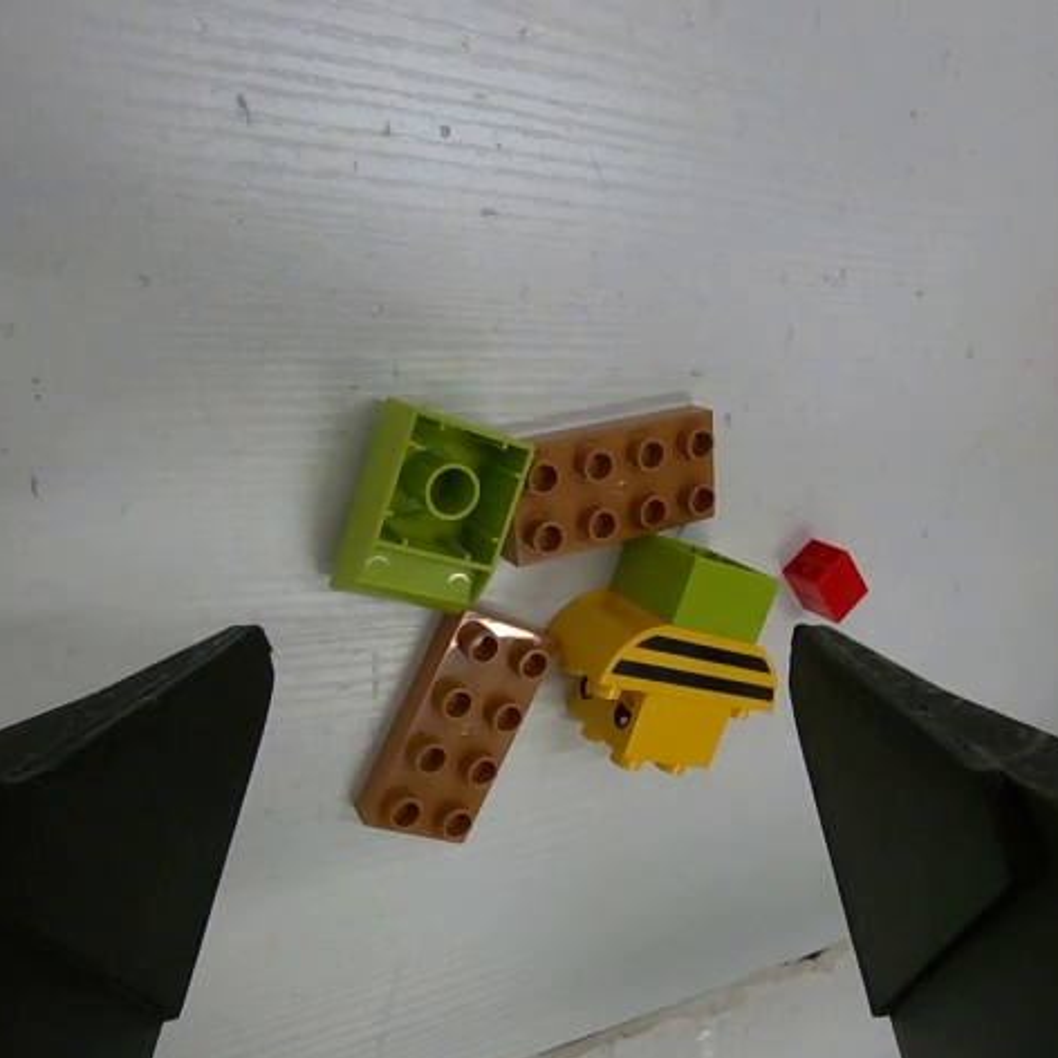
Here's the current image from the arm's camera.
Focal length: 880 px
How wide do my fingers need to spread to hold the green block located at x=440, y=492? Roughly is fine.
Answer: 3 cm.
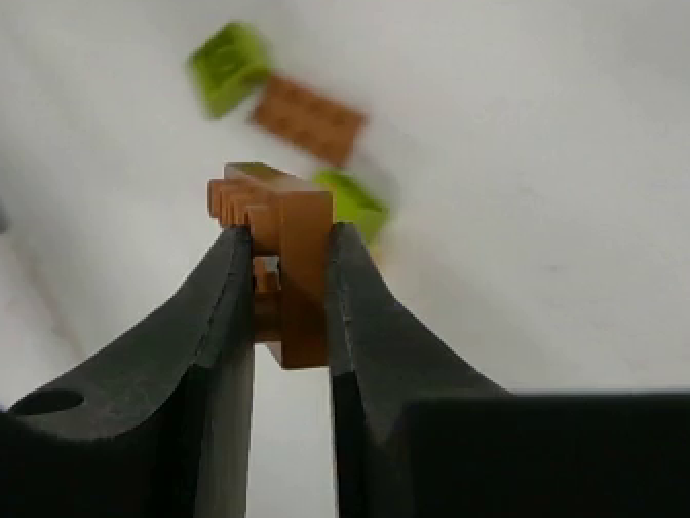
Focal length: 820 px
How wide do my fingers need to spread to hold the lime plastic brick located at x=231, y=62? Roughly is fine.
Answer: 4 cm.
